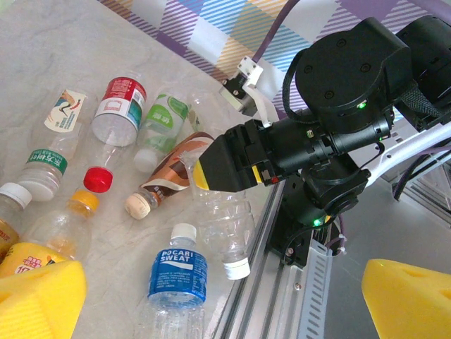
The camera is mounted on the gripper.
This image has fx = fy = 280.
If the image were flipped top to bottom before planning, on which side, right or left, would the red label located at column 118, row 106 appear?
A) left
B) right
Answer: A
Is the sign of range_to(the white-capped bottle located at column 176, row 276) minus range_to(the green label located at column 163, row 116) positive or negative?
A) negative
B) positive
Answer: A
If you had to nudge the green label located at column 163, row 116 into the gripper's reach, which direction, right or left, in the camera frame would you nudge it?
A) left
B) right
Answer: B
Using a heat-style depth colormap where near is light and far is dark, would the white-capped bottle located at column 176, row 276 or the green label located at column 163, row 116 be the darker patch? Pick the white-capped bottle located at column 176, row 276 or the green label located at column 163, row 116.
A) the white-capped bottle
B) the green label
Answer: B
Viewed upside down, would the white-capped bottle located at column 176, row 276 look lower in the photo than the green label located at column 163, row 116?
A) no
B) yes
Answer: A
